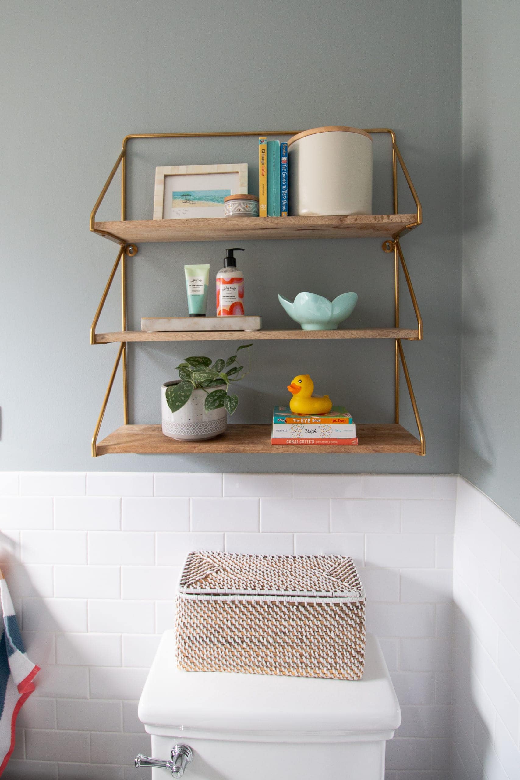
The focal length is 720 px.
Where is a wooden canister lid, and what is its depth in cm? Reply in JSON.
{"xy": [327, 130], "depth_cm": 144.1}
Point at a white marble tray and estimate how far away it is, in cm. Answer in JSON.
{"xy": [202, 324], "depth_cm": 149.0}
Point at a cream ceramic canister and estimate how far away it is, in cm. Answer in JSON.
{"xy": [330, 171], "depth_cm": 144.7}
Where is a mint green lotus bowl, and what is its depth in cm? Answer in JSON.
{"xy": [320, 310], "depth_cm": 147.5}
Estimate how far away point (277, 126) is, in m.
1.628
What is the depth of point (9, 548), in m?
1.746
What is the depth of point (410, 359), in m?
1.663
